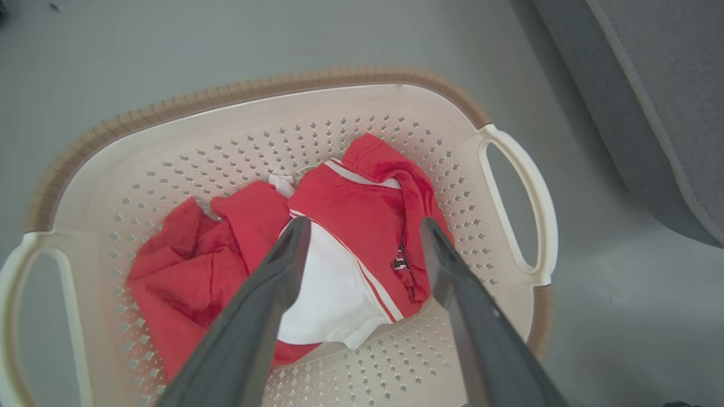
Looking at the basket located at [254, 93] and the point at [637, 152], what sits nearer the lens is the basket located at [254, 93].
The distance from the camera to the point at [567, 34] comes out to 34 centimetres.
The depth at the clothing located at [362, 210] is 27 centimetres.
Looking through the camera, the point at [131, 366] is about 17 centimetres away.
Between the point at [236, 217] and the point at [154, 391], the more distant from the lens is the point at [236, 217].
